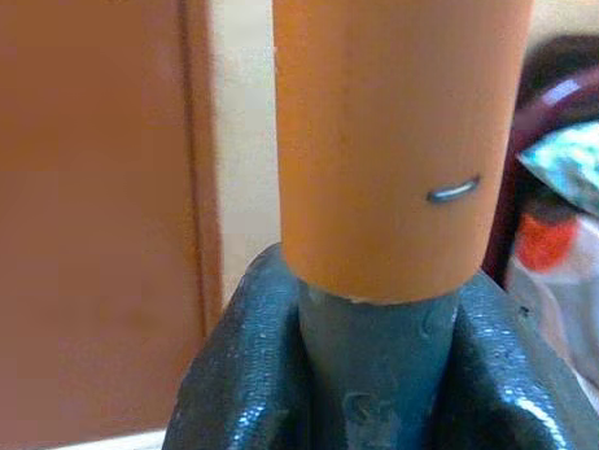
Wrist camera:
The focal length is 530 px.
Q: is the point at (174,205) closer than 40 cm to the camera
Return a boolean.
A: False
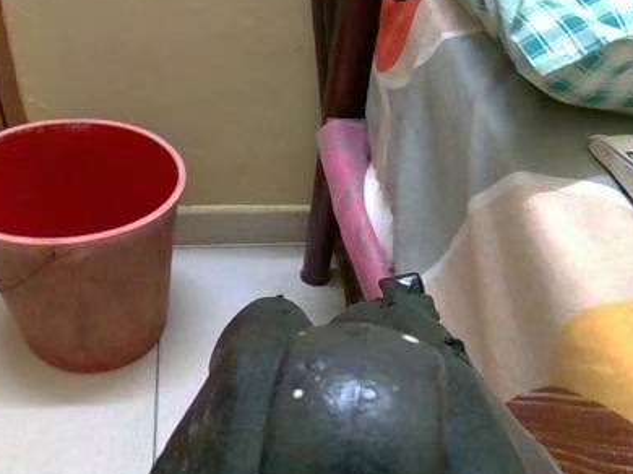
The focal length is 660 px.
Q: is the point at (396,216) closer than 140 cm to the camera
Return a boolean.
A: True
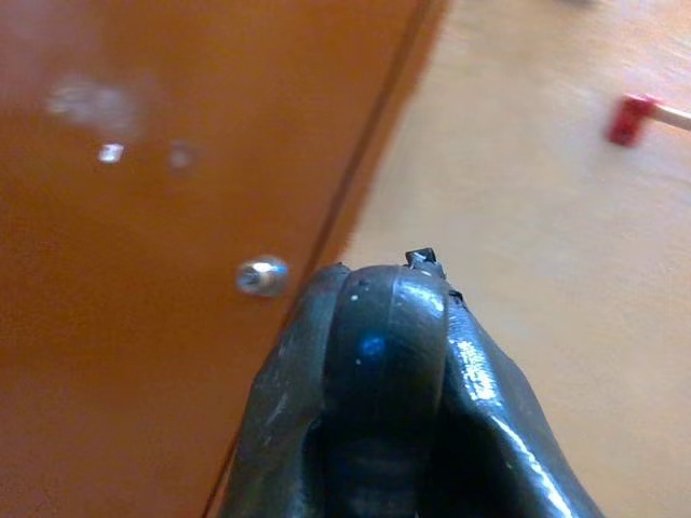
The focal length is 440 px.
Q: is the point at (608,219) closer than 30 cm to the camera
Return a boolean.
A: False
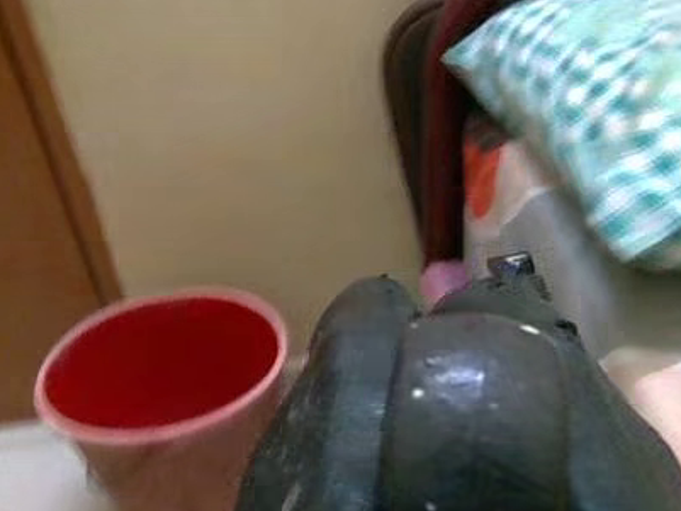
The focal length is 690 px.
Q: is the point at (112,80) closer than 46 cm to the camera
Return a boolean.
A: False
